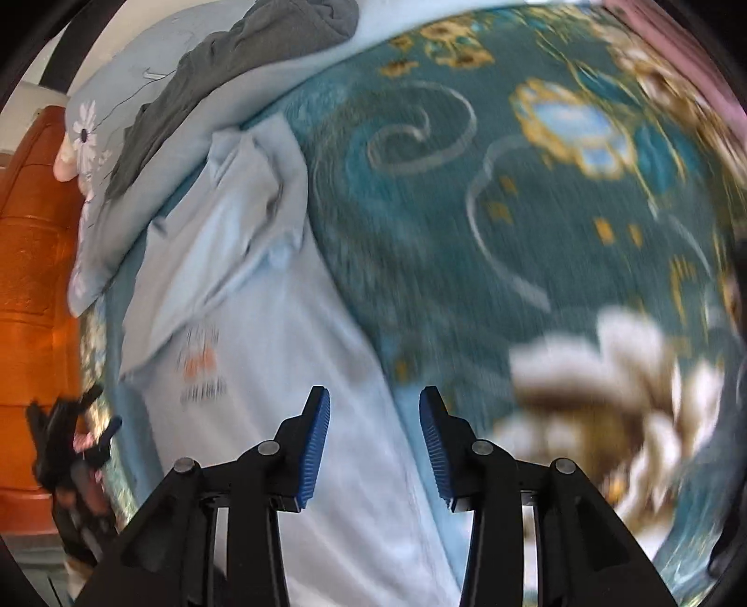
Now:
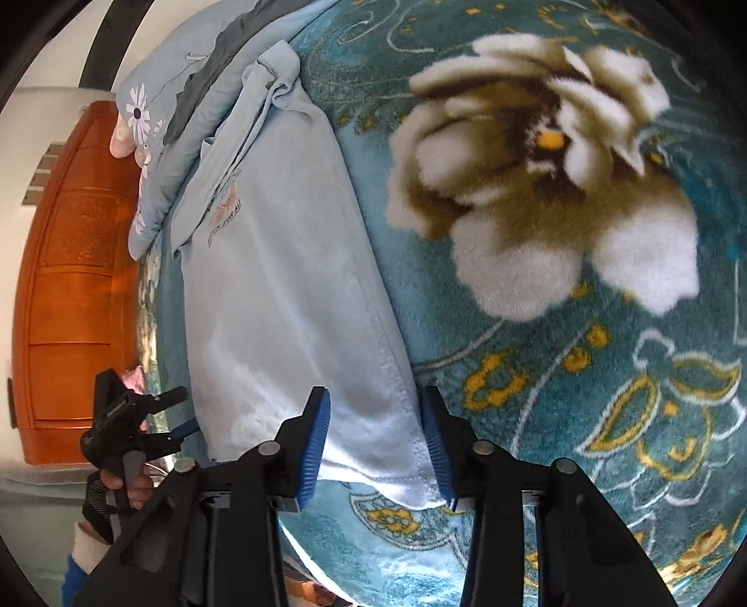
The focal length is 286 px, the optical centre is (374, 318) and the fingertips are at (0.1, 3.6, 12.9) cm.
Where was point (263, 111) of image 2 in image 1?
[252, 254]
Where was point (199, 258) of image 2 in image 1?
[169, 409]
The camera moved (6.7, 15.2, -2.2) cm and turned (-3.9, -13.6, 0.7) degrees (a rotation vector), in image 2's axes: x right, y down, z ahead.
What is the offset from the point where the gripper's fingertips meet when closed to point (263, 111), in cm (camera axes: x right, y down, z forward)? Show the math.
Match in image 1: (252, 254)
Lens distortion: too large to triangulate
Depth by eye ≈ 20.1 cm
Right of the camera ≈ -10.5 cm
Down from the camera ≈ -19.4 cm
From the fingertips = (right, down, depth) - fingertips = (-10.5, -19.4, 20.1) - (0.1, 3.6, 12.9) = (-10.6, -23.0, 7.2) cm
Is that point where the fingertips would close? no
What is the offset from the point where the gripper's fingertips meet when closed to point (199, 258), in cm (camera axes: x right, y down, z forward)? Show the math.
Match in image 1: (169, 409)
Lens distortion: too large to triangulate
Depth by eye ≈ 27.5 cm
Right of the camera ≈ -19.9 cm
Down from the camera ≈ -6.7 cm
From the fingertips = (right, down, depth) - fingertips = (-19.9, -6.7, 27.5) - (0.1, 3.6, 12.9) = (-20.0, -10.3, 14.6) cm
Is that point where the fingertips would close? no
